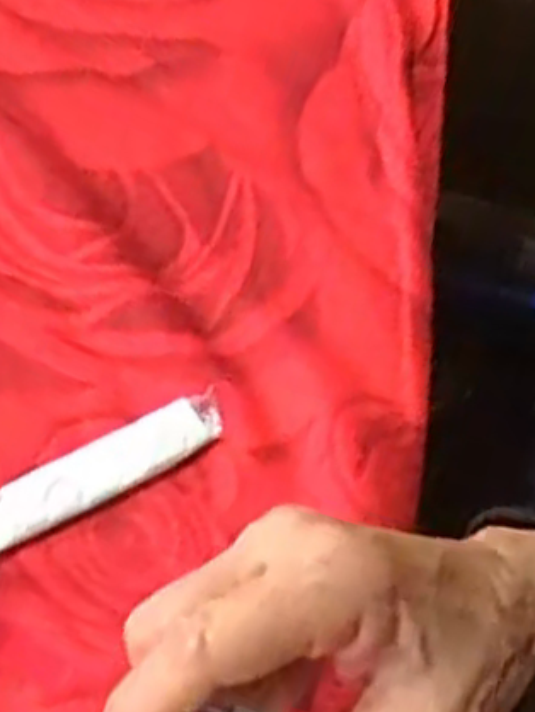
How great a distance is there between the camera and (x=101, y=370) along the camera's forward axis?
0.424 metres

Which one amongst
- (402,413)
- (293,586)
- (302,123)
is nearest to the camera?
(293,586)

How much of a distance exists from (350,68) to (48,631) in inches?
11.18

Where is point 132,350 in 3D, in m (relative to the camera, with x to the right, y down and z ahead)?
(-0.051, -0.002, 0.427)

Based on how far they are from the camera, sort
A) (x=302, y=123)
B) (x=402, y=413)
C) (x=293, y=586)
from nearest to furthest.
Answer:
1. (x=293, y=586)
2. (x=402, y=413)
3. (x=302, y=123)

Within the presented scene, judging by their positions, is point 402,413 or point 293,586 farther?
point 402,413

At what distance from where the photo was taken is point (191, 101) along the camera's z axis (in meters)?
0.513

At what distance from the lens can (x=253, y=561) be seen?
0.294 m

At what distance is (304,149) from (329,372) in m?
0.118

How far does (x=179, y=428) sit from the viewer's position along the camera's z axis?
1.344 ft

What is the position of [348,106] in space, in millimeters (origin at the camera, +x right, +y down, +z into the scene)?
(35, -110, 510)

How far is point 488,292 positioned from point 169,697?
0.561m

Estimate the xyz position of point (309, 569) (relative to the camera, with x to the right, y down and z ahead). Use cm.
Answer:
(1.0, 5.1, 28.1)

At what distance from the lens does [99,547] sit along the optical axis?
1.262ft

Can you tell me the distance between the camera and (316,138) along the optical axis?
19.78 inches

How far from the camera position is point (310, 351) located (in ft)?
1.423

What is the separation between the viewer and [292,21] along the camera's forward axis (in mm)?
539

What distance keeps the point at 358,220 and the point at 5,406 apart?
6.45 inches

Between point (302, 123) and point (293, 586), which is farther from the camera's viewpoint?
point (302, 123)

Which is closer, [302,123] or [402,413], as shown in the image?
[402,413]

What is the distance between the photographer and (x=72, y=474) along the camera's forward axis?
39.7 centimetres

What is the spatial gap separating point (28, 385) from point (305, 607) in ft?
0.590

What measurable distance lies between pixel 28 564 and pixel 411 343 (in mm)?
166
